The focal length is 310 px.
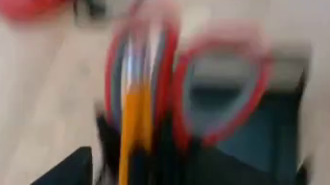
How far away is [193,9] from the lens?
359mm

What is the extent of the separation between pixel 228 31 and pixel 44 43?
21.5 centimetres

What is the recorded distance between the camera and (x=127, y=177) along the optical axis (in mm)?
107

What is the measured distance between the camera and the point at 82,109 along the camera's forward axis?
0.985 ft

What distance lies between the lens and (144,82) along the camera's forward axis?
113 mm

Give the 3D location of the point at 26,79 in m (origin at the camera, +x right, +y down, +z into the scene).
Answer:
(-0.160, -0.016, 0.338)

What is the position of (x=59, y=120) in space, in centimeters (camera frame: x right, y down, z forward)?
(-10.5, 2.9, 29.6)

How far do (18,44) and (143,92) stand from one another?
0.327 metres

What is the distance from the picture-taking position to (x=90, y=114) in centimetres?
29.5

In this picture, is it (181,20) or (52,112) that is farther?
(181,20)

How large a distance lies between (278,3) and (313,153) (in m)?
0.168

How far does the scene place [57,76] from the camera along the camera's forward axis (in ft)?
1.089

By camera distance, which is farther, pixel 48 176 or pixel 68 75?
pixel 68 75

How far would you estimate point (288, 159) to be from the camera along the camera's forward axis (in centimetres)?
24.2

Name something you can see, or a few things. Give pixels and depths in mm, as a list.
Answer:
- pencils [130,146]: 107 mm

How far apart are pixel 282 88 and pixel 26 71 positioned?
0.269m

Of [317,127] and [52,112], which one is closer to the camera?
[317,127]

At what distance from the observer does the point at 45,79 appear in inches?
13.12
